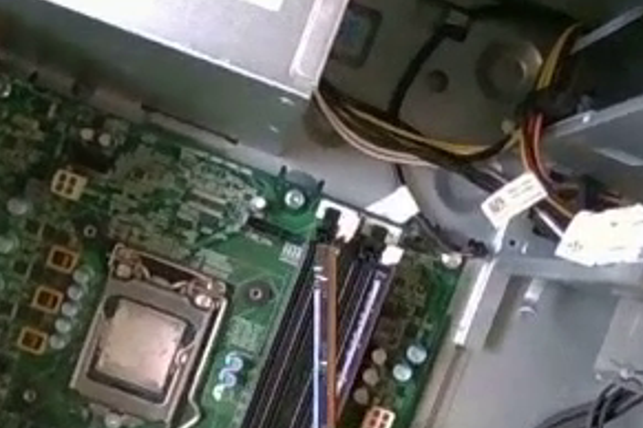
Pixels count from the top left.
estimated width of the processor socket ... 5.0cm
